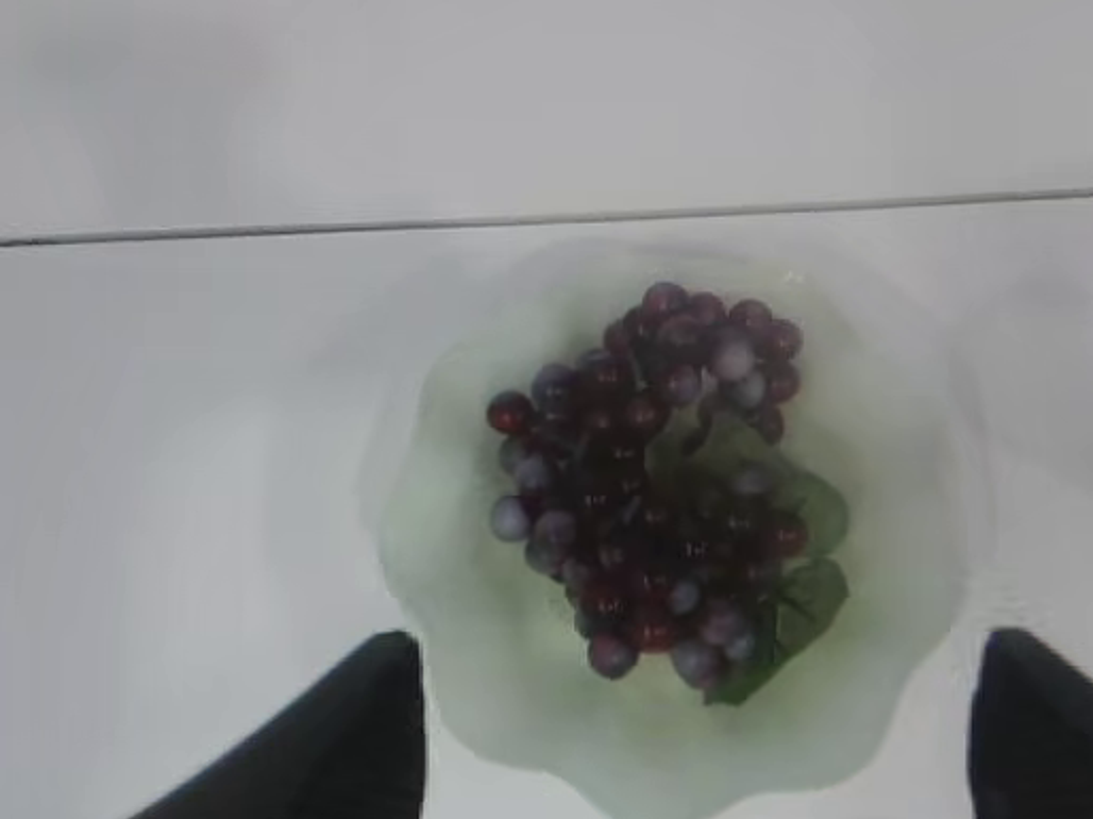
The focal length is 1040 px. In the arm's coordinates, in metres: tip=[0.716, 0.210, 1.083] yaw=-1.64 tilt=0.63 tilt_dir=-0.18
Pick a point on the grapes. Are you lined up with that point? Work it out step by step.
Grapes: pixel (647, 515)
Going straight down, the gripper lands at: (624, 702)
Gap right in the picture: about 0.005 m
Gap up in the picture: about 0.068 m
Picture right, in the arm's axes = (cos(yaw), sin(yaw)) = (cos(-1.64), sin(-1.64)) = (-0.069, -0.998)
Picture up, in the arm's axes = (-sin(yaw), cos(yaw)) = (0.998, -0.069)
Move = gap right * picture right + gap up * picture up = 0.005 * (-0.069, -0.998) + 0.068 * (0.998, -0.069) = (0.068, -0.010) m
New position = tip + move = (0.716, 0.210) + (0.068, -0.010) = (0.784, 0.200) m
Length of the move = sqrt(0.068^2 + (-0.010)^2) = 0.069 m
Lined up (within 0.02 m)? 0.069 >= 0.02, so no
